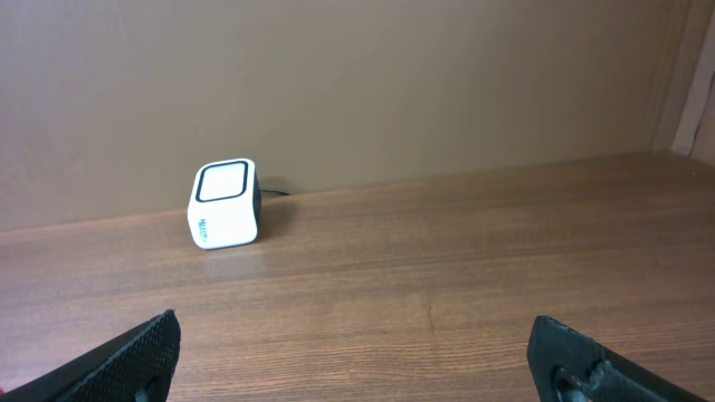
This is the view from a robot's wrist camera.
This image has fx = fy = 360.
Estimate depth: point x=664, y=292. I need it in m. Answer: 0.335
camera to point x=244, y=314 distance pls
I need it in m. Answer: 0.378
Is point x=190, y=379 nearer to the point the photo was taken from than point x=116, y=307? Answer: Yes
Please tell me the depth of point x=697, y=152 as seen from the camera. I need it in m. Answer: 0.578
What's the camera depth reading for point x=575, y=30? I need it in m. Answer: 0.534
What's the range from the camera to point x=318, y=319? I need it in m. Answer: 0.358
